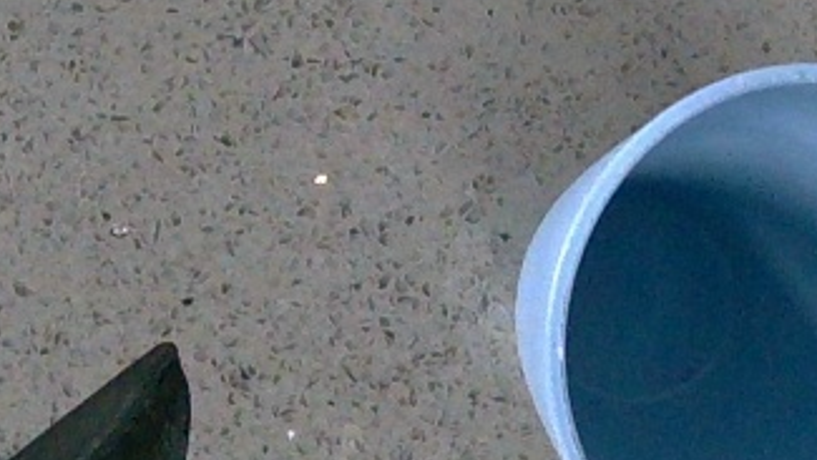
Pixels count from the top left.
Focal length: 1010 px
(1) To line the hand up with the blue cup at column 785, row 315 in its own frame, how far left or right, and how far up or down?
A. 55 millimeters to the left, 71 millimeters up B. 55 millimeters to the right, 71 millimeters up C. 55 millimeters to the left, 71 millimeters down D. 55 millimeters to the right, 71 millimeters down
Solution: D
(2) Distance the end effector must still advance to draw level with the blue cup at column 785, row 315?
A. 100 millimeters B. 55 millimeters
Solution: A
